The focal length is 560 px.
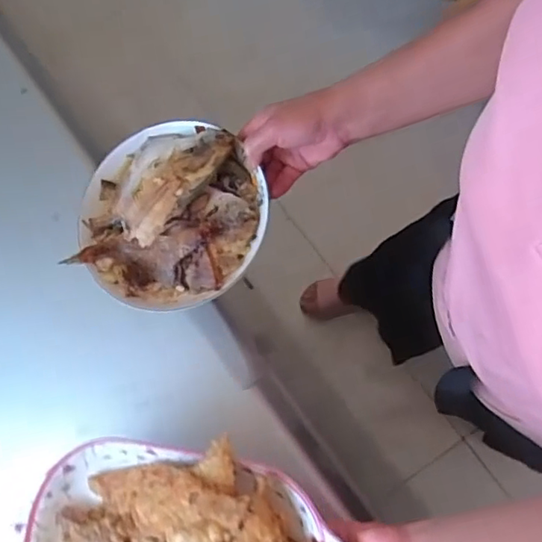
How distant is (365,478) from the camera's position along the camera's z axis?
142.1 cm

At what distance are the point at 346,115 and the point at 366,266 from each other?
2.739 ft

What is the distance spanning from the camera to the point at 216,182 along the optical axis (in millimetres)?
581

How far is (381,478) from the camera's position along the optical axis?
4.655ft

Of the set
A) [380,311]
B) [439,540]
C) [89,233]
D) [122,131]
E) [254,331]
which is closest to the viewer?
[439,540]

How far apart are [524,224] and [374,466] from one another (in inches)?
49.26

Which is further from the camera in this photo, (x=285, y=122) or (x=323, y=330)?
(x=323, y=330)

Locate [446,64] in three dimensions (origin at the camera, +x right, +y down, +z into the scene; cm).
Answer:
(15.4, -18.2, 49.7)

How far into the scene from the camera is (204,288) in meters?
0.56

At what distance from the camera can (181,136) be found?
0.61 m

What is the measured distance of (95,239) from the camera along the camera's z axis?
0.60 metres

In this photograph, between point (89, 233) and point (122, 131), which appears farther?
point (122, 131)

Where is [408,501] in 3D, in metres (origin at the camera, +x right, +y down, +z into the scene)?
(0.340, 0.569, 1.392)

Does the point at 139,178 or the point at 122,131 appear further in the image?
the point at 122,131

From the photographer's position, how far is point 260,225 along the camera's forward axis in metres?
0.57

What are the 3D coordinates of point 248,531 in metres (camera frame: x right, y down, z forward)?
(-0.018, 0.213, 0.462)

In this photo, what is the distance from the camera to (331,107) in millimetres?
526

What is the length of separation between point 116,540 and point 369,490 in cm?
104.0

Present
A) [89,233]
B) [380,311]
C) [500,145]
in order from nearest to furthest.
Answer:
[500,145] < [89,233] < [380,311]

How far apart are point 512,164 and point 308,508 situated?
12.87 inches

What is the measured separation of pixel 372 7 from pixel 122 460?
1.56 metres

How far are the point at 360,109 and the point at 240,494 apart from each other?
1.164 ft

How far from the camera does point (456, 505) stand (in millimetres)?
1380
